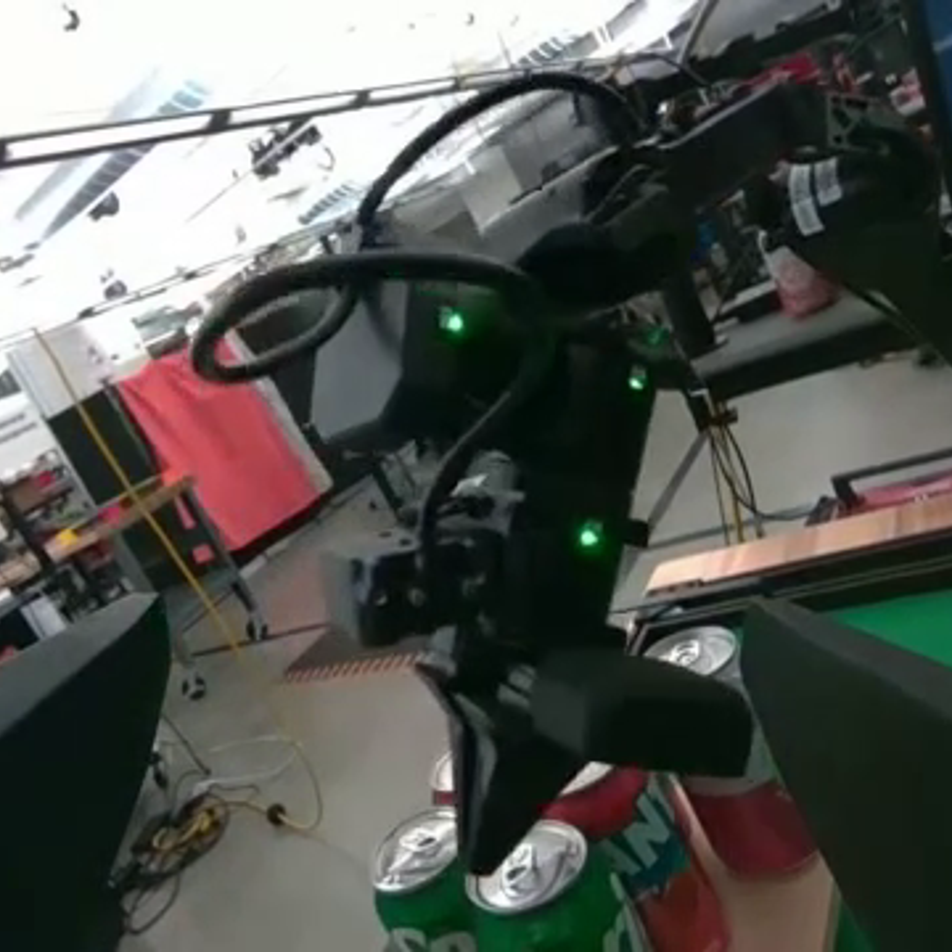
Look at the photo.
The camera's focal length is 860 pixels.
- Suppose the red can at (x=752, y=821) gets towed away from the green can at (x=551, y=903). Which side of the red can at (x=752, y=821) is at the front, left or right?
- Right.
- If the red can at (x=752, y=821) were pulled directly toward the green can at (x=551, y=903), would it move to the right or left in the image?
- Left.
